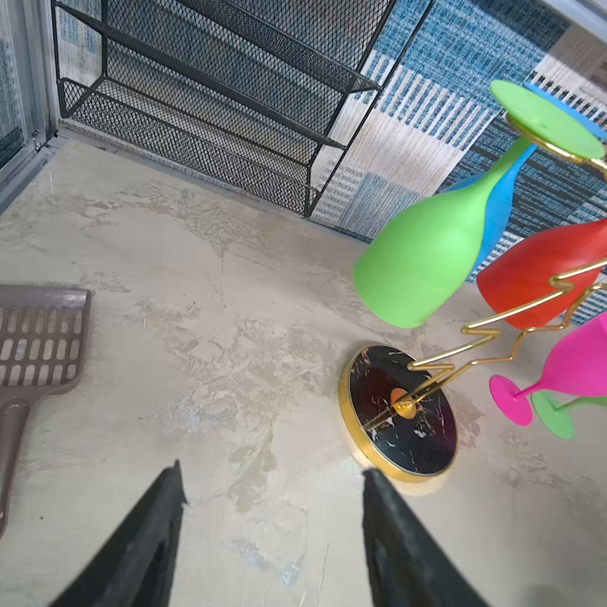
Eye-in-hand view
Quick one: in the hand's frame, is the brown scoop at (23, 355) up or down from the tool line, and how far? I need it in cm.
down 9.4

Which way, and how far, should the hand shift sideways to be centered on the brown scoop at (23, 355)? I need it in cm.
left 21.8

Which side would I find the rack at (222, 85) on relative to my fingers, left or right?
left

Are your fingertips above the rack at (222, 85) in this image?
no

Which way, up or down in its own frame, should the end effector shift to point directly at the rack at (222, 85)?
up

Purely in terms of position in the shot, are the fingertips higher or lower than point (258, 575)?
higher

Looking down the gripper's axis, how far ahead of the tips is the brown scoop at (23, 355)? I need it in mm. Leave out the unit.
189

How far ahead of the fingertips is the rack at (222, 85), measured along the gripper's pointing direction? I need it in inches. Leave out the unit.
16.0

